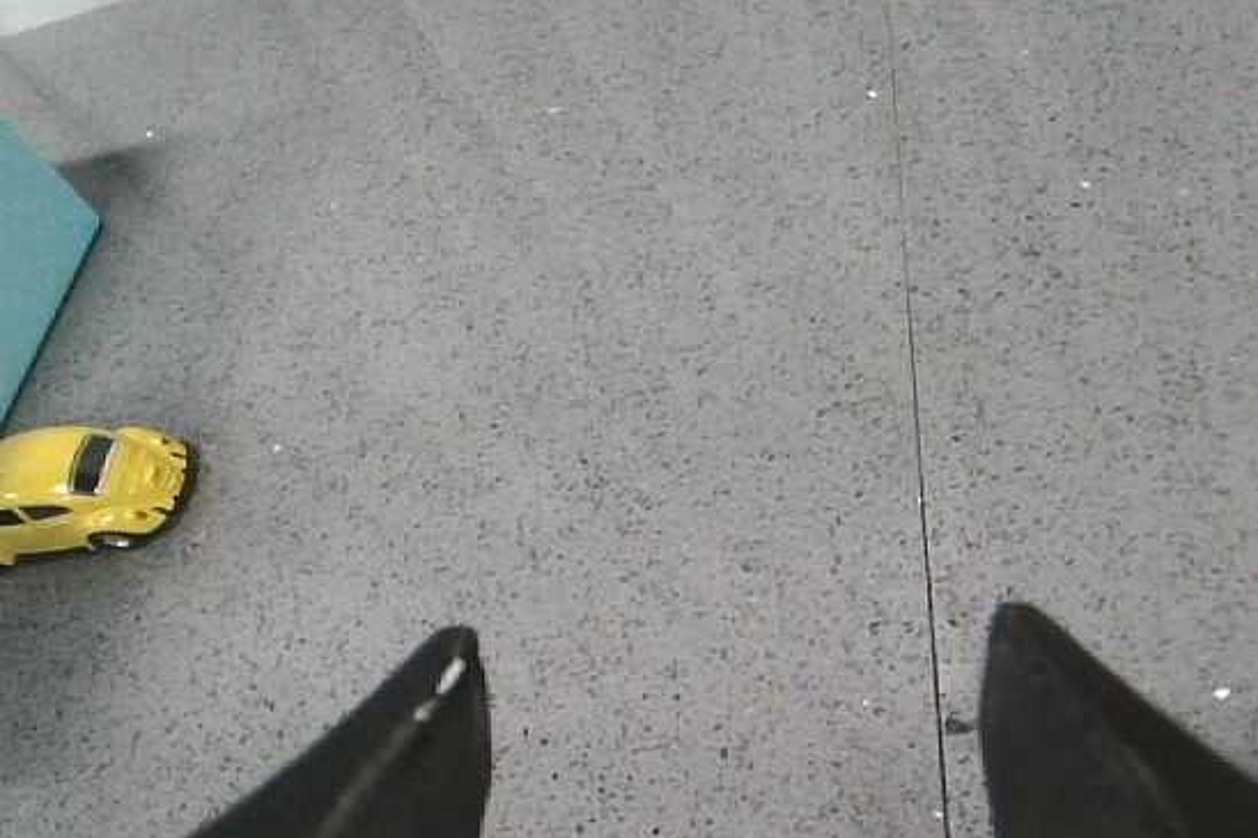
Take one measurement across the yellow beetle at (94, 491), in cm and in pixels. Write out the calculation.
Physical size ≈ 4.6 cm
Edge pixels: (94, 428), (94, 547)
Size in the image = 547 - 428 = 119 px
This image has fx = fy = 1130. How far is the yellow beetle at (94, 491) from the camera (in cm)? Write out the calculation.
Distance = focal length * physical size / size in the image = 1130 * 4.6 / 119 = 43.7 cm
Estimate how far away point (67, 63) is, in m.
0.689
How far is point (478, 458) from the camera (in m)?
0.417
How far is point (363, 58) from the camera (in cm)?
58.7
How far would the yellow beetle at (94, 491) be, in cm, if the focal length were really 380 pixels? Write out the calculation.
Distance = focal length * physical size / size in the image = 380 * 4.6 / 119 = 14.7 cm
